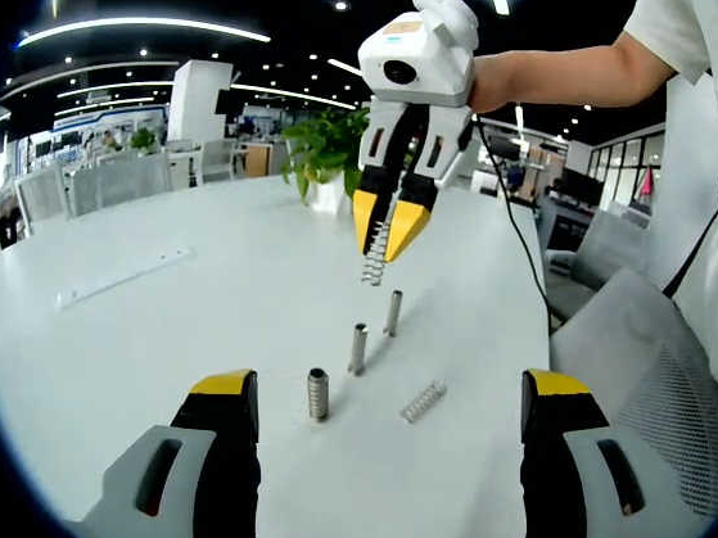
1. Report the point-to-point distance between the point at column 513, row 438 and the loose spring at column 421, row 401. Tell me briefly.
I'd say 97 mm.
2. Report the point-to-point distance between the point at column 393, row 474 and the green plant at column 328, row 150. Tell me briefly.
I'd say 645 mm.
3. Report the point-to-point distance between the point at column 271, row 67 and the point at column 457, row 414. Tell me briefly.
I'd say 6829 mm.
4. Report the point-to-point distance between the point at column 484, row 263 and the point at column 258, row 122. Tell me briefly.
I'd say 6656 mm.
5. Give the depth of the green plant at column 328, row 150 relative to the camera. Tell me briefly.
About 619 mm.
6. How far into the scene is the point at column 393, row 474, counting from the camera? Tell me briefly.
Estimated at 161 mm.
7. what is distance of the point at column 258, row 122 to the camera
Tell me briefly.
About 5539 mm from the camera.
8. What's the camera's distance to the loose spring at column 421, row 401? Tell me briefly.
The loose spring at column 421, row 401 sits about 226 mm away.
